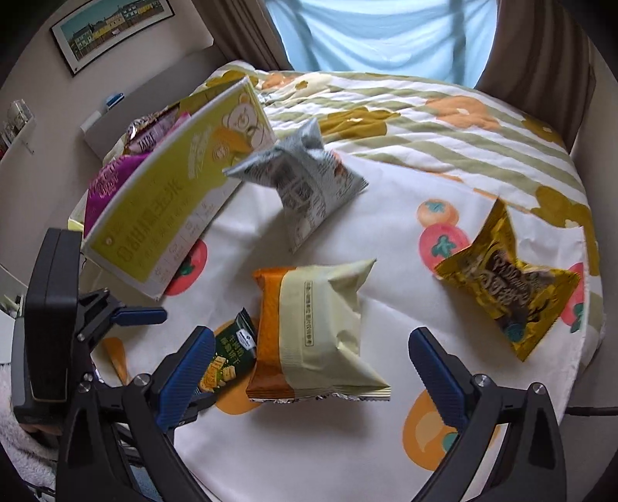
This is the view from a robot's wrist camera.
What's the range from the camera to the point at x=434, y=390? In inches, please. 3.1 in
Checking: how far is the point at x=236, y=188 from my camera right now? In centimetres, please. 31.2 cm
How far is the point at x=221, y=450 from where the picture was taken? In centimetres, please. 15.2 cm
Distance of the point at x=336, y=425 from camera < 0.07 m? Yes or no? no
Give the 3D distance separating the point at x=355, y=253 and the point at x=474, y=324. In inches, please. 5.0 in
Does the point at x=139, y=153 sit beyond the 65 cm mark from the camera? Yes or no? no
